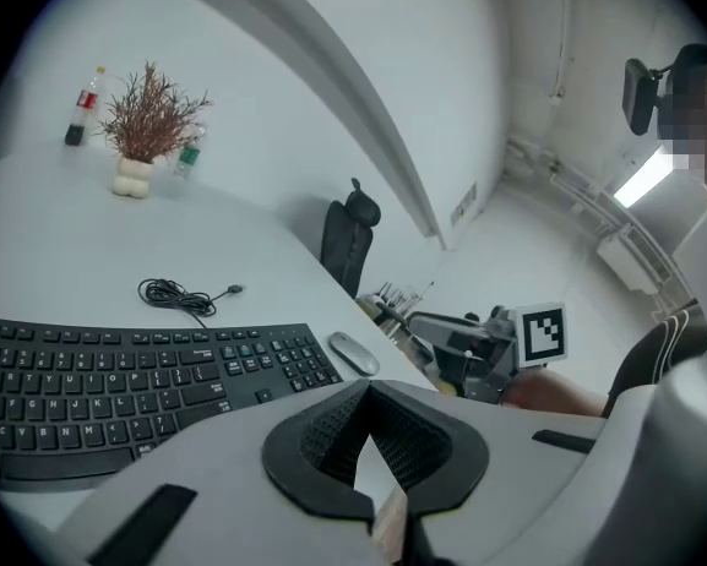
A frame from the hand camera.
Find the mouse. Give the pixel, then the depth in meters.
(354, 354), 0.31m

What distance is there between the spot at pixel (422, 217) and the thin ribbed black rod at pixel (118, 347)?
I can't find the thin ribbed black rod in this picture.

